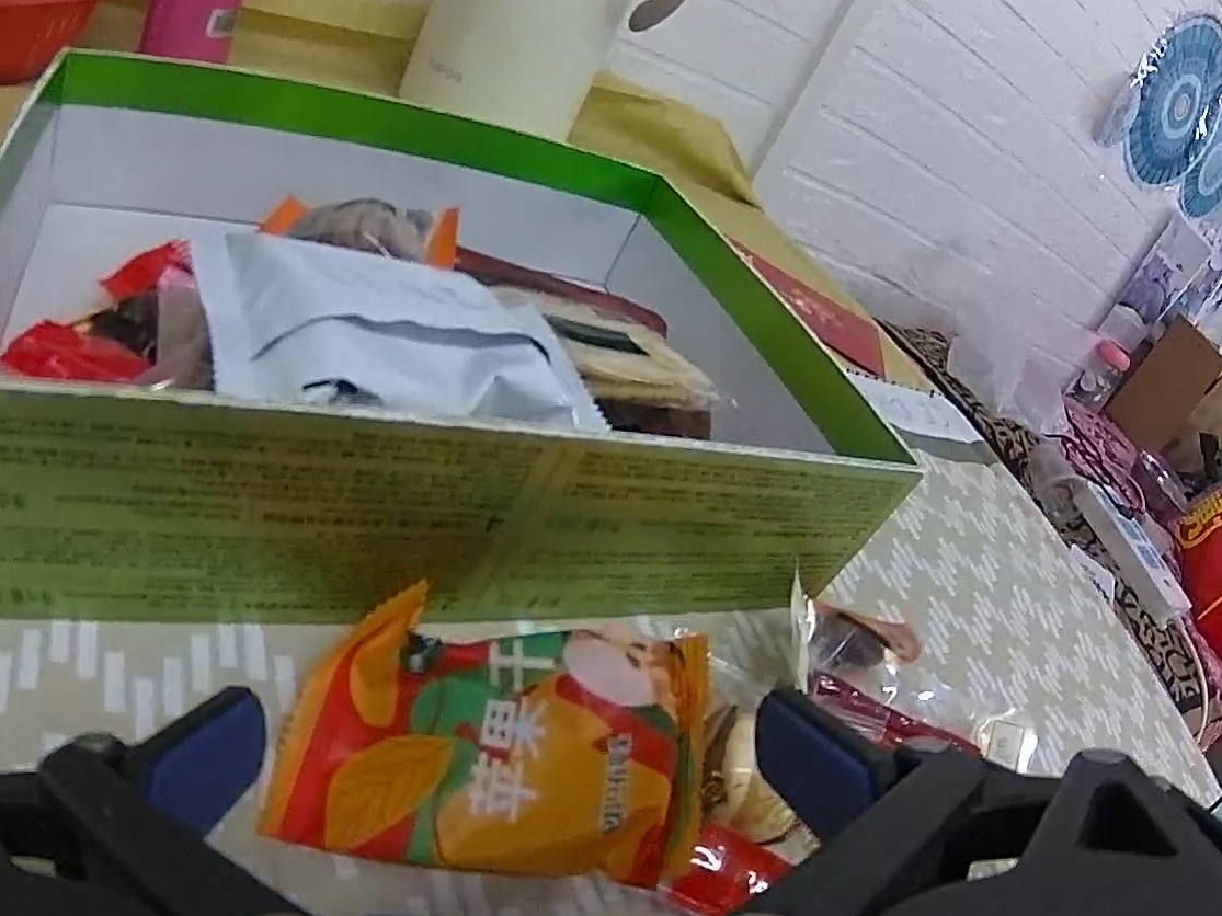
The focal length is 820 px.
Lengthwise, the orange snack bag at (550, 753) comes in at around 3.6 inches.
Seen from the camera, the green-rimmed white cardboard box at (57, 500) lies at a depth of 5.6 inches.
